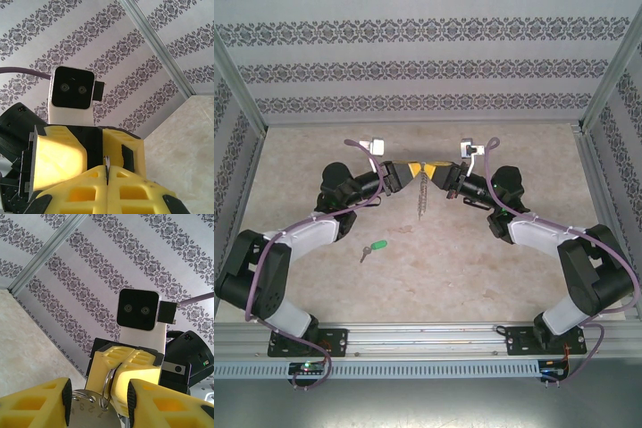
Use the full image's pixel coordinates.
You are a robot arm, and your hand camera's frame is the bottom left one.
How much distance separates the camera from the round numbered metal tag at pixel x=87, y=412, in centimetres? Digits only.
10.3
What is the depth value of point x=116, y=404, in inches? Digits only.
4.4
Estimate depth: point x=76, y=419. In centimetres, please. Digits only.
10.2
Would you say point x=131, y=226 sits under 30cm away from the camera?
No.
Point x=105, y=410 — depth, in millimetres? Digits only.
105
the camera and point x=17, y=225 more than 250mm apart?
Yes.
